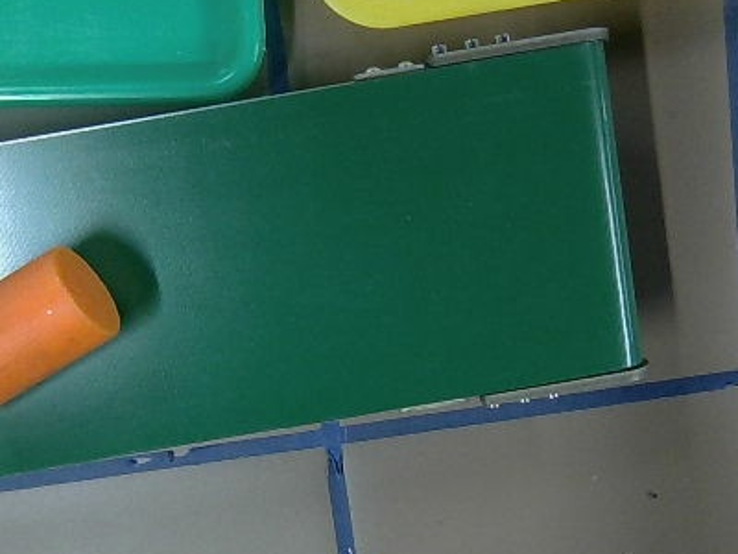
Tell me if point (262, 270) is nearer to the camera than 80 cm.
Yes.
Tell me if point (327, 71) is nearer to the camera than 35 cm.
No.
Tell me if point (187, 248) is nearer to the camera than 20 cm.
No.
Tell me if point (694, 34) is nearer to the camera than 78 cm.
Yes.
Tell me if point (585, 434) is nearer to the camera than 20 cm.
No.
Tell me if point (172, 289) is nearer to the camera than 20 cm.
No.
